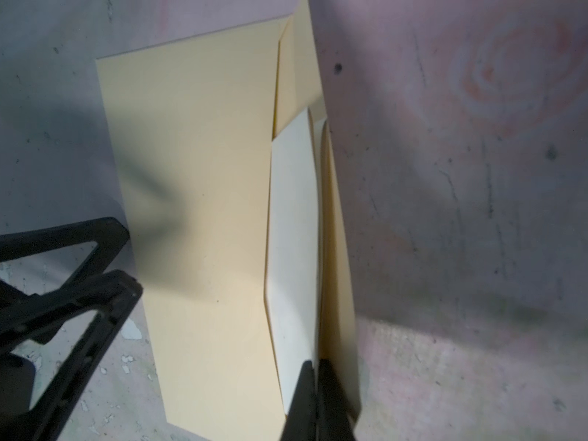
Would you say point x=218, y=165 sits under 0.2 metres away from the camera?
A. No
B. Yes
B.
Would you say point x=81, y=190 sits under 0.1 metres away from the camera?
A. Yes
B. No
B.
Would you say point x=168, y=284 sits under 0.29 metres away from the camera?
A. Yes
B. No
A.
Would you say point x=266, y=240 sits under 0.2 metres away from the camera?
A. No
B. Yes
B.
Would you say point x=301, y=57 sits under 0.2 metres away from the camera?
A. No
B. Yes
B.
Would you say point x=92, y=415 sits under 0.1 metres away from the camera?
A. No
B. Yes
A.
